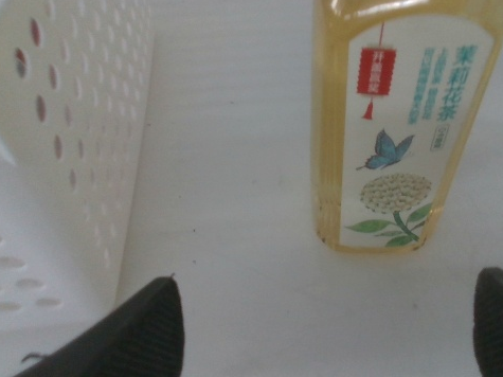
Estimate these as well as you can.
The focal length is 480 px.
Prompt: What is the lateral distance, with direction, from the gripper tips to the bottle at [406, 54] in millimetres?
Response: 24 right

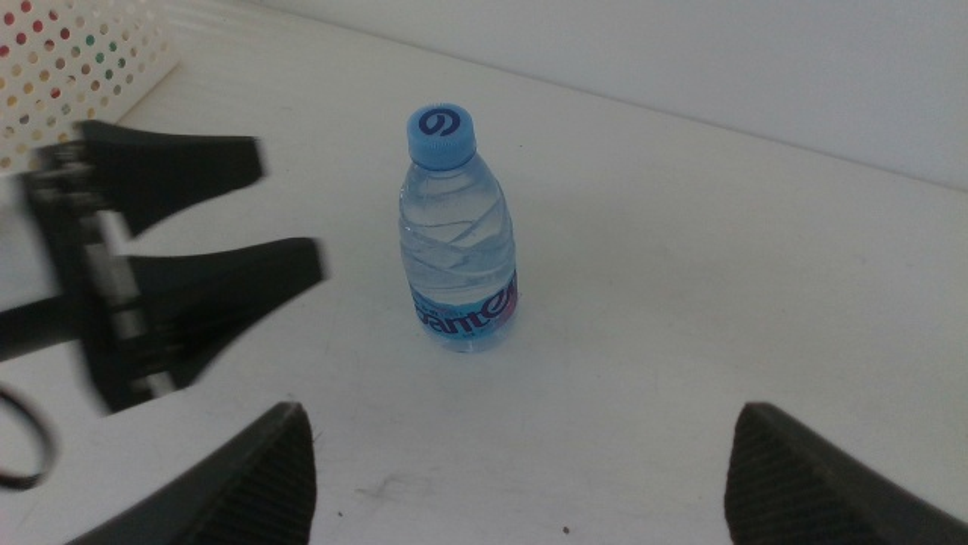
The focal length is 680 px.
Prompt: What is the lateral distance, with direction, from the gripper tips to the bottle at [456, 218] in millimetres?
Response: 21 left

